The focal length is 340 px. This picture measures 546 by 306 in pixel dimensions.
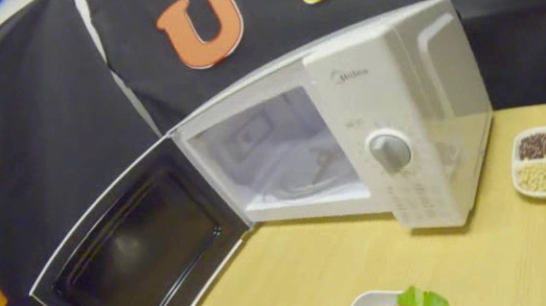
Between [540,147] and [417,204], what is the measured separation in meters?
0.209

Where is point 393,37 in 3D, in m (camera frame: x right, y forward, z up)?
(0.087, 0.252, 0.113)

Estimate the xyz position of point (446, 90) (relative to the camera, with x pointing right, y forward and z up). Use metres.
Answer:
(0.165, 0.304, 0.080)

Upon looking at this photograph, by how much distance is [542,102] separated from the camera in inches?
20.44

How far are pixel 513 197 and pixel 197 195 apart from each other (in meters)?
0.475

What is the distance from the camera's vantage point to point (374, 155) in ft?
0.985

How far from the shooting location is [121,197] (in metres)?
0.488

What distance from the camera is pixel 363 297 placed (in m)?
0.258

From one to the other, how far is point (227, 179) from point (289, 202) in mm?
128

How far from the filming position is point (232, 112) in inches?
16.81

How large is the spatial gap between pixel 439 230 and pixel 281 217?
0.276 meters

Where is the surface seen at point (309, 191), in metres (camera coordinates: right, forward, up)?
(0.055, 0.507, -0.067)

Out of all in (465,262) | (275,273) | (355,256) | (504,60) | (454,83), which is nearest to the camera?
(465,262)

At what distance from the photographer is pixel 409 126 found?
0.269 m

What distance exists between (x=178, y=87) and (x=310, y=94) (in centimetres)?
87.0

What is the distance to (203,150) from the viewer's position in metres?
0.564

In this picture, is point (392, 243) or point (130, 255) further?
point (130, 255)

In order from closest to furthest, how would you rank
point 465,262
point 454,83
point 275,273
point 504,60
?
point 465,262
point 454,83
point 275,273
point 504,60

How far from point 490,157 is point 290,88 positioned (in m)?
0.294

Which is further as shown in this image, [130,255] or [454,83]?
[130,255]

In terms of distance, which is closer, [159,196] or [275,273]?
[275,273]

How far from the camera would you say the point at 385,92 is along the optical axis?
0.262 m

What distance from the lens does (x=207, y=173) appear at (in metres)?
0.570
